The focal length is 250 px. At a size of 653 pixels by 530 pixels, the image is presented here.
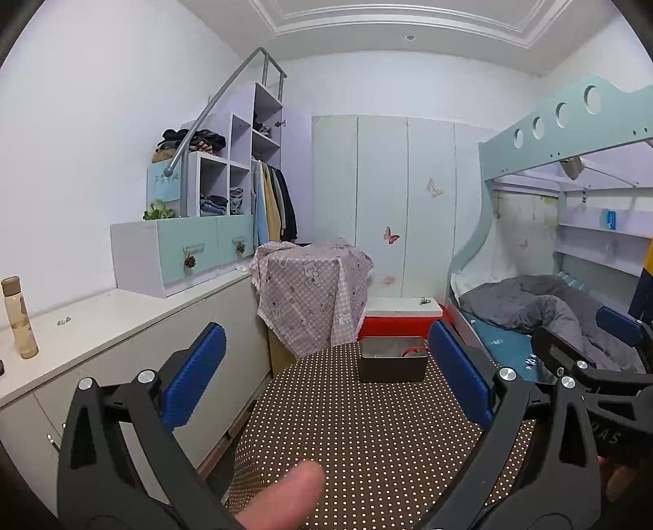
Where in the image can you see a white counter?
(94,322)

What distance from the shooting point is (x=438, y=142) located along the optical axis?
1.72m

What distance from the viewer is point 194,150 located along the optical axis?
38.16 inches

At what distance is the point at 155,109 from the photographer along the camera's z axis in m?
0.95

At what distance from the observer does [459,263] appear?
1799mm

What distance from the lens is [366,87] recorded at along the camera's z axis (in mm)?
1743

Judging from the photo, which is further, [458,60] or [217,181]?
[458,60]

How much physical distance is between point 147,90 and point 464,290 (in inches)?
92.72

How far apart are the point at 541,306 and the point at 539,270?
42.62 inches

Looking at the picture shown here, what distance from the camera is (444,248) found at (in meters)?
1.83

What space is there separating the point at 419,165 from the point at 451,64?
43.00 inches

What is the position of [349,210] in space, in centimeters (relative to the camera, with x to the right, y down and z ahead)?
(17.2, -32.6, 192.0)

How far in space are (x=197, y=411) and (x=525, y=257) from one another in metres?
2.47

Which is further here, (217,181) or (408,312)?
(408,312)

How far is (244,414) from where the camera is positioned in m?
1.11

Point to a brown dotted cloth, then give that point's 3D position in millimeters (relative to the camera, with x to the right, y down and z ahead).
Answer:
(367, 440), at (65, 301, 318)

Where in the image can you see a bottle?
(18, 318)

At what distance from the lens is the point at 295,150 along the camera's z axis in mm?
1836

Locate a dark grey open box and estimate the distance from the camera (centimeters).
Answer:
[393, 365], 46.5 centimeters

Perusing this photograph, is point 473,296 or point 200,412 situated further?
point 473,296

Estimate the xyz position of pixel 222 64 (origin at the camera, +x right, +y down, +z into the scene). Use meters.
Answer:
(-0.812, -1.457, 1.415)
